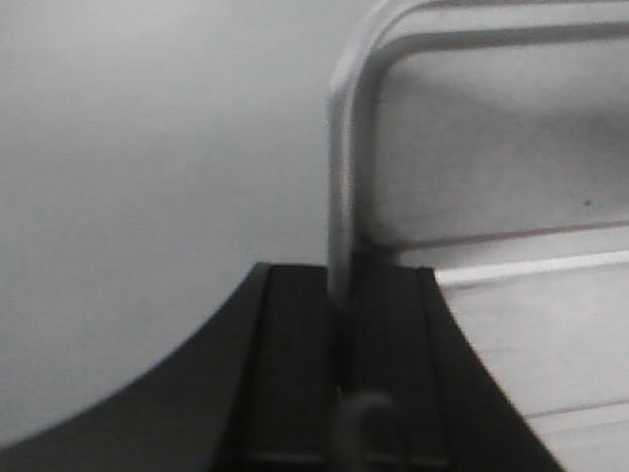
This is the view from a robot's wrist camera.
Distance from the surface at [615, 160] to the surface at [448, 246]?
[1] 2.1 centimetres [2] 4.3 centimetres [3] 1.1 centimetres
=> 2
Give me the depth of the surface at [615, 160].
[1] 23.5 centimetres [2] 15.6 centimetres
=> 2
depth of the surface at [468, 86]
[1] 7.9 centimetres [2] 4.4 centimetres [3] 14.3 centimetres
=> 3
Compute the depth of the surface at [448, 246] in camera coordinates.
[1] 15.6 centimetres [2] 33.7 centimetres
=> 1
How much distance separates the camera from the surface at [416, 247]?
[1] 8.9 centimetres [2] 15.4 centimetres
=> 2
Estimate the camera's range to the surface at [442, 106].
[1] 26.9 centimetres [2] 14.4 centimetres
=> 2
